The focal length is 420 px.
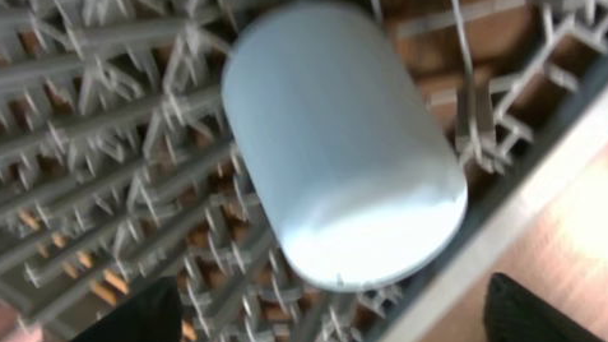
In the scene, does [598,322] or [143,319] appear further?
[598,322]

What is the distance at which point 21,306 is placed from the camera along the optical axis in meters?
0.343

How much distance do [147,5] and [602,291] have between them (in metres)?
0.322

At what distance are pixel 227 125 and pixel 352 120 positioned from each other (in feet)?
0.501

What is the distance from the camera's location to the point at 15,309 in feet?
1.120

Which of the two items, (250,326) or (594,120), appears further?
(250,326)

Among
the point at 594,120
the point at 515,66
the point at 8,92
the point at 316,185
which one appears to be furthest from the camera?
the point at 8,92

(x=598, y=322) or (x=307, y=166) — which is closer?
(x=307, y=166)

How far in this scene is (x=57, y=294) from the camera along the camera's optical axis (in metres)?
0.310

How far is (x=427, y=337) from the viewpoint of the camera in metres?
0.296

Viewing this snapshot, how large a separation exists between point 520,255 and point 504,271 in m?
0.015

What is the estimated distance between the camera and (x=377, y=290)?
26.6 centimetres

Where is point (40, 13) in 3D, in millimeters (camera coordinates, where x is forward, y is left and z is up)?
(277, 170, 102)

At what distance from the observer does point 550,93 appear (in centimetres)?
19.4

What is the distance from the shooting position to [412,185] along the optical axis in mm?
116

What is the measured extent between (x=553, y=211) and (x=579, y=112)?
7.2 cm

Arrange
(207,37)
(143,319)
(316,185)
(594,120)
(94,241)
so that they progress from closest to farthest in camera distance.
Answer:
(143,319)
(316,185)
(594,120)
(207,37)
(94,241)

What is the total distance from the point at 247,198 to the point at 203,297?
0.105 m

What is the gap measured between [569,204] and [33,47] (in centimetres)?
36.5

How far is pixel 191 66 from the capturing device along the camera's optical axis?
252 mm

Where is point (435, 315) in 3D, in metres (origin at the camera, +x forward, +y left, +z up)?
(0.248, -0.080, -0.088)

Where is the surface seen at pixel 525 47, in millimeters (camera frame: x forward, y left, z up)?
(193, -109, 60)

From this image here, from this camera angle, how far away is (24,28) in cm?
29.1
